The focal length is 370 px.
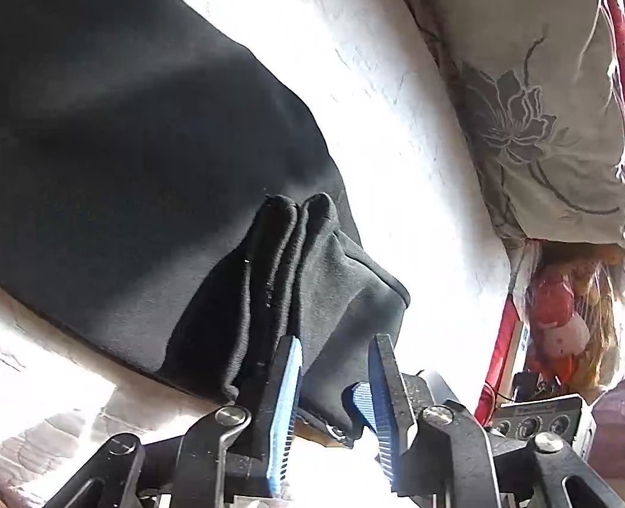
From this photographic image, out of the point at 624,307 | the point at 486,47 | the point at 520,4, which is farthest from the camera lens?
the point at 624,307

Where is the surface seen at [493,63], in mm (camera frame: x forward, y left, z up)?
(395, -238, 255)

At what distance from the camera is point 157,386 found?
13.5 centimetres

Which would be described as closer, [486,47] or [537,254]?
[486,47]

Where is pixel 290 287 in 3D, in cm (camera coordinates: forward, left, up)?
(16.2, 1.0, -1.5)

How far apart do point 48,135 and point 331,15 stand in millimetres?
200

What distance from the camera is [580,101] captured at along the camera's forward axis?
0.365 m

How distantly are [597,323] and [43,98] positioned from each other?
1317 mm

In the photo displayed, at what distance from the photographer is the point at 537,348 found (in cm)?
100.0

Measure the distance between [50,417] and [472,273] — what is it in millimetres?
470

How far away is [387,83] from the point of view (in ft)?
0.890

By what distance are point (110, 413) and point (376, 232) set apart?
206 mm

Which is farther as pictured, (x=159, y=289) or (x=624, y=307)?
(x=624, y=307)

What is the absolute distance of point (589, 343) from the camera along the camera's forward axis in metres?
0.919

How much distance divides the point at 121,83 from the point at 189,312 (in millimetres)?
91

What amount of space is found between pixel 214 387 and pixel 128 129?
0.107 meters

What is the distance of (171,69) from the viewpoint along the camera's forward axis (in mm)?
125

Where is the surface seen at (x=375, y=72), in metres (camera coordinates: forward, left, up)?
(0.257, -0.047, 0.142)

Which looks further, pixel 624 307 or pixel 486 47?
pixel 624 307

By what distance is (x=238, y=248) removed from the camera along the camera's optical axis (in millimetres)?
155

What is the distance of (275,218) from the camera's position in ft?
0.538

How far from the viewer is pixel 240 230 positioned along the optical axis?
15.5 centimetres

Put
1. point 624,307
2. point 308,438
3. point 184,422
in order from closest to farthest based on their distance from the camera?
point 184,422, point 308,438, point 624,307
